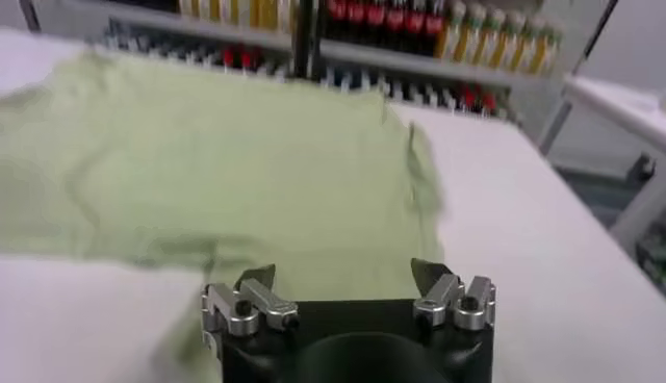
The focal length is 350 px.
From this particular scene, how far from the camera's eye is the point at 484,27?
126.8cm

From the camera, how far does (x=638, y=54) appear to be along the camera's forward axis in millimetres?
1821

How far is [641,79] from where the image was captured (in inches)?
74.93

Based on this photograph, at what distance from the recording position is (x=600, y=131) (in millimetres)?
2143

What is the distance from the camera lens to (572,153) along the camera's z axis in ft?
7.19

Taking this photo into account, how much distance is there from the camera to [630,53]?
5.952 ft
